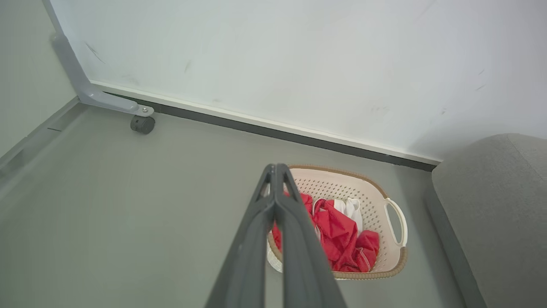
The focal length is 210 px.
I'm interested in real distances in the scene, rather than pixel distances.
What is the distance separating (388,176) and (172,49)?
76.6 centimetres

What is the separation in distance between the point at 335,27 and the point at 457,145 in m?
0.584

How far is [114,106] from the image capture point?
55.4cm

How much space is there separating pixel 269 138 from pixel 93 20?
1.785 ft

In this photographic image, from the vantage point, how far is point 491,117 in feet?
1.961

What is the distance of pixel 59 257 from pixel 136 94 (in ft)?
1.466

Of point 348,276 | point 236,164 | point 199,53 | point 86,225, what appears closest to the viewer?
point 348,276

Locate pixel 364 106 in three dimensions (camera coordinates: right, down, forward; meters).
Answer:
(0.263, -0.168, 0.602)

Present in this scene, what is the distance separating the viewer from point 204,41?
1.631 ft

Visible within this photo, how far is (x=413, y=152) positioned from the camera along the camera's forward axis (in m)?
0.723

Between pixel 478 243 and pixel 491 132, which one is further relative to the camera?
pixel 491 132

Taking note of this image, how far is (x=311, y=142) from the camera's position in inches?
28.18

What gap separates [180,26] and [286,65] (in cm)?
26.7

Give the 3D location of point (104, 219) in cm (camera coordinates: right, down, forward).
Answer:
(-37.4, 12.2, 44.9)

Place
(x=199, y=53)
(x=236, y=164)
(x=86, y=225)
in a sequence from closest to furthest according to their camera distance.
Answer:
(x=86, y=225)
(x=199, y=53)
(x=236, y=164)

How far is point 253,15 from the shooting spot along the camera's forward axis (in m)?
0.451

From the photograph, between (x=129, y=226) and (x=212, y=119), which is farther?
(x=212, y=119)

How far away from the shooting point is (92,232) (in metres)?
0.428

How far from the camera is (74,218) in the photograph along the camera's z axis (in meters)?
0.435

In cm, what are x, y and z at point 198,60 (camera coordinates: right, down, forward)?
(-19.4, -26.8, 53.3)

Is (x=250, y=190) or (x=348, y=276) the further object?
(x=250, y=190)

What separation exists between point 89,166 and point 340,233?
24.96 inches

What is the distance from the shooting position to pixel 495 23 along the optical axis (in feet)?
1.381
